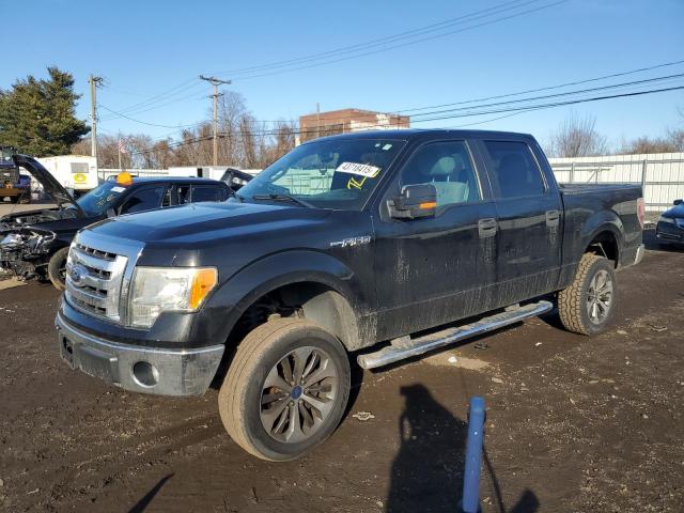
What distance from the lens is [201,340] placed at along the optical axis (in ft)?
9.64

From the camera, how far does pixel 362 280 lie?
3.60 m

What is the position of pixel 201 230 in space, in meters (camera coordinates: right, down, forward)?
(-0.83, -0.15, 3.19)

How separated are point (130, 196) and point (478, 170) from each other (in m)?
5.98

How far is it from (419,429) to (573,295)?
2.76 metres

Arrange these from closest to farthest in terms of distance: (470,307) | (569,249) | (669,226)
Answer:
(470,307)
(569,249)
(669,226)

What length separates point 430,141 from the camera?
4.24 metres

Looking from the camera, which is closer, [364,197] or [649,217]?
[364,197]

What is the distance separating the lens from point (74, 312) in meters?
3.41

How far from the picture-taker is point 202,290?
9.57ft

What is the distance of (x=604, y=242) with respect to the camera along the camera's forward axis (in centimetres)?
609

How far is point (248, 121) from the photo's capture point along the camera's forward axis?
182ft

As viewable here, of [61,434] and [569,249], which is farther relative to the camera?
[569,249]

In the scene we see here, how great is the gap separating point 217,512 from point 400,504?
3.14 feet

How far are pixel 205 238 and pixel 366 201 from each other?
1197 mm

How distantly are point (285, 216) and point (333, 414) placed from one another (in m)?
1.31

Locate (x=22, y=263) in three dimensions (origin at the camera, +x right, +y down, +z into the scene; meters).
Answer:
(-4.69, 0.10, 7.98)

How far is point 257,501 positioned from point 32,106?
177 ft

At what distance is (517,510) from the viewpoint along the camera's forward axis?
2.83 metres

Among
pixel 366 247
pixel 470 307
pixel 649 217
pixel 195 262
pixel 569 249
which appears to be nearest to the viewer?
pixel 195 262

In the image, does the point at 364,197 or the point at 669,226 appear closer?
the point at 364,197

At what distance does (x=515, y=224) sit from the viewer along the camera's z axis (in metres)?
4.66

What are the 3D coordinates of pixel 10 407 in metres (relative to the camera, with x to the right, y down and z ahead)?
(-2.51, 1.14, 4.11)
